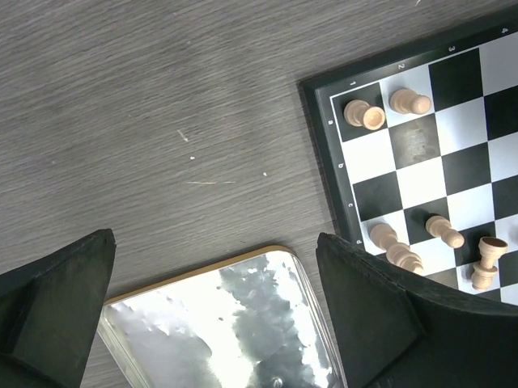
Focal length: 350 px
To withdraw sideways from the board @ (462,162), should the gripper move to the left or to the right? left
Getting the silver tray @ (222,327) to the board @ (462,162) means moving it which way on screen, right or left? right
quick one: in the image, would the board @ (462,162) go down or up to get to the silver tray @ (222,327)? down
